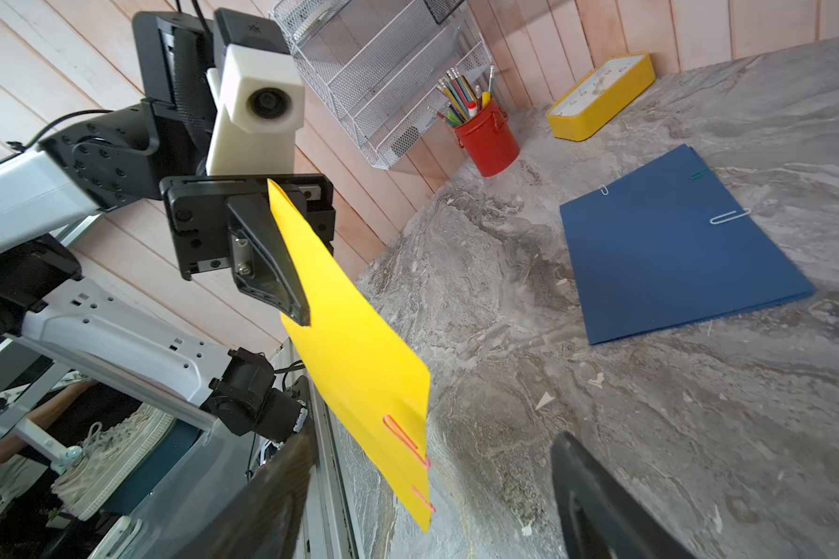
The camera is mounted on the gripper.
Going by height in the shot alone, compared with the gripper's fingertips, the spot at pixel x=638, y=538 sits lower.
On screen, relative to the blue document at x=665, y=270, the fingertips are lower.
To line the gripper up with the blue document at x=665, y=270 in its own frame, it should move 21.7 cm to the right and 4.2 cm down.
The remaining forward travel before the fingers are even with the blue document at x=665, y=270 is 20.6 cm.
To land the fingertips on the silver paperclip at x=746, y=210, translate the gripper 28.2 cm to the right, 0.9 cm up and 21.8 cm forward.
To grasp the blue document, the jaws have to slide right.
